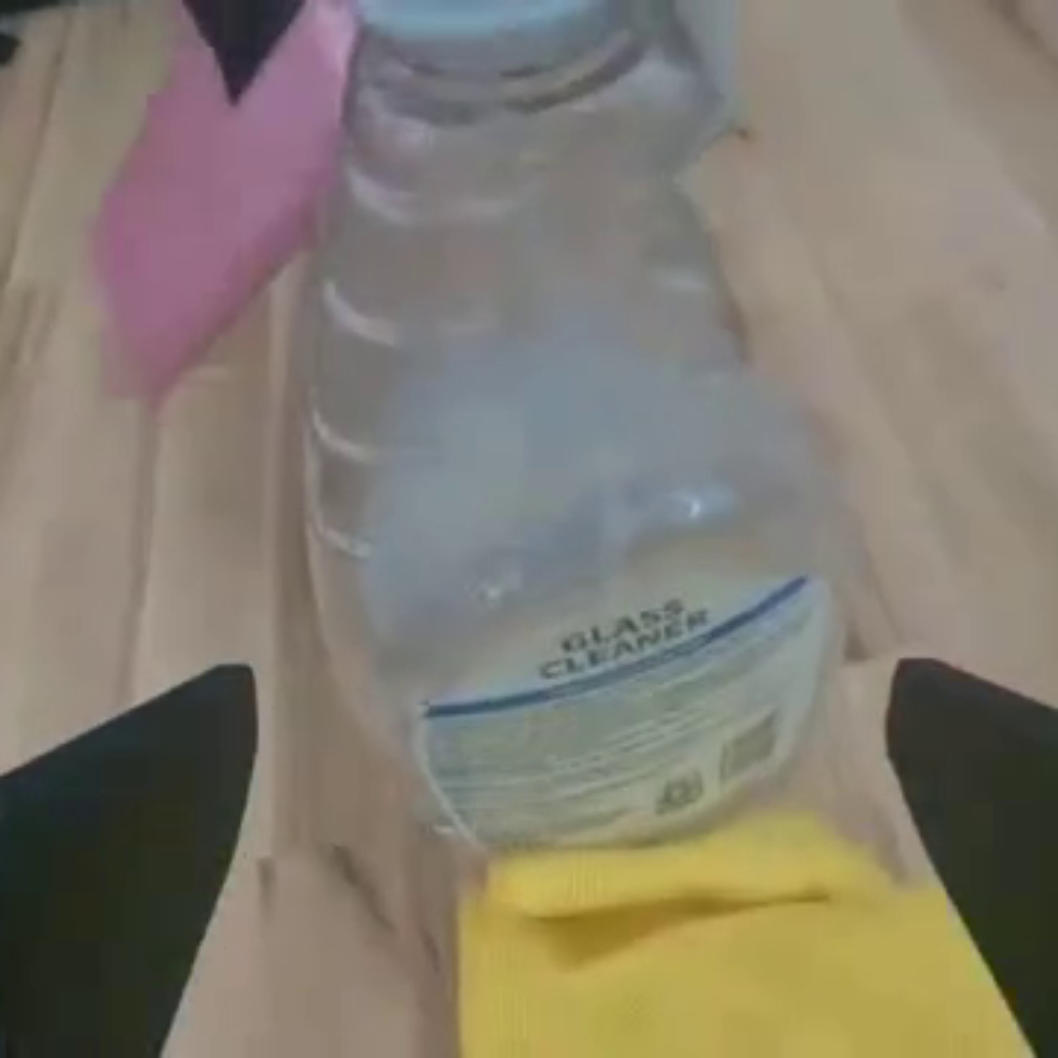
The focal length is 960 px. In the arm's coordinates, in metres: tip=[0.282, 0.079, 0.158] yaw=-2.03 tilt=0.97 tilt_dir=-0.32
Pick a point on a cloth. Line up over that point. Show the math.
Cloth: pixel (715, 956)
Where the gripper would land: (644, 949)
Error right in the picture ~ 0.017 m
Error up in the picture ~ -0.002 m
Picture right, in the arm's axes = (cos(yaw), sin(yaw)) = (cos(-2.03), sin(-2.03)) = (-0.443, -0.896)
Picture up, in the arm's axes = (-sin(yaw), cos(yaw)) = (0.896, -0.443)
Move = error right * picture right + error up * picture up = 0.017 * (-0.443, -0.896) + (-0.002) * (0.896, -0.443) = (-0.009, -0.014) m
Target = tip + move = (0.282, 0.079) + (-0.009, -0.014) = (0.273, 0.065) m
Length of the move = sqrt((-0.009)**2 + (-0.014)**2) = 0.017 m
Lined up to begin with (within 0.02 m)? 0.017 < 0.02, so yes
